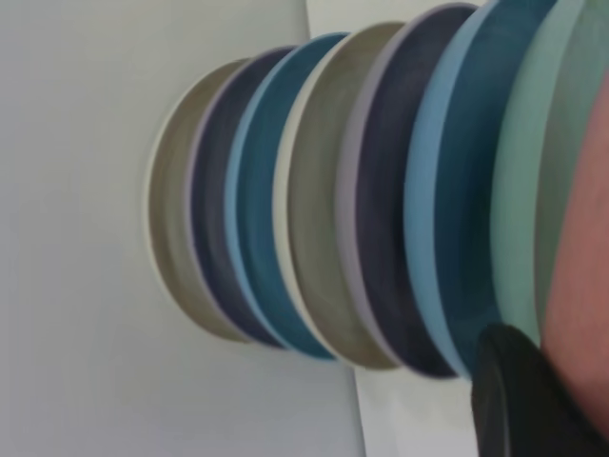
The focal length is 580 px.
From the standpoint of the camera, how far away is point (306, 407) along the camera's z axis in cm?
48.3

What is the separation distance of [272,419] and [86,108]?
0.867ft

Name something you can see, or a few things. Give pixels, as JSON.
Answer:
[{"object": "pink plate", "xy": [579, 286]}]

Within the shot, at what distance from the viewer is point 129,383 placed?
0.375m

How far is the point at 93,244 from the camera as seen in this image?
0.363m

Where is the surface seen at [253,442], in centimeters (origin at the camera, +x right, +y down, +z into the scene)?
(-4.3, 15.6, 44.2)

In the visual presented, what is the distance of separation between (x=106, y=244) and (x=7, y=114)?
0.304 feet

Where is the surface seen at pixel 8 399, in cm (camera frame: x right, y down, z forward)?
(-17.0, 9.2, 32.9)

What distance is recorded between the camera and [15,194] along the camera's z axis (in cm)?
33.6

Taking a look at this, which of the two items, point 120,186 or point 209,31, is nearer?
point 120,186

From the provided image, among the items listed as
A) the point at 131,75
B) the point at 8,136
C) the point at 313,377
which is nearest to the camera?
the point at 8,136

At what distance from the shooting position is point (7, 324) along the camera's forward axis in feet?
1.087

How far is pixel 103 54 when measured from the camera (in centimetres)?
37.4

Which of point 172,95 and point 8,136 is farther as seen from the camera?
point 172,95

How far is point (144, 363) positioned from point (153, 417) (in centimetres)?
3.7

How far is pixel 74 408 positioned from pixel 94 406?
0.012 meters

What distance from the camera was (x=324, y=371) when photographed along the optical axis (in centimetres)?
49.9

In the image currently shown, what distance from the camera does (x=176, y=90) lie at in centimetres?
40.8
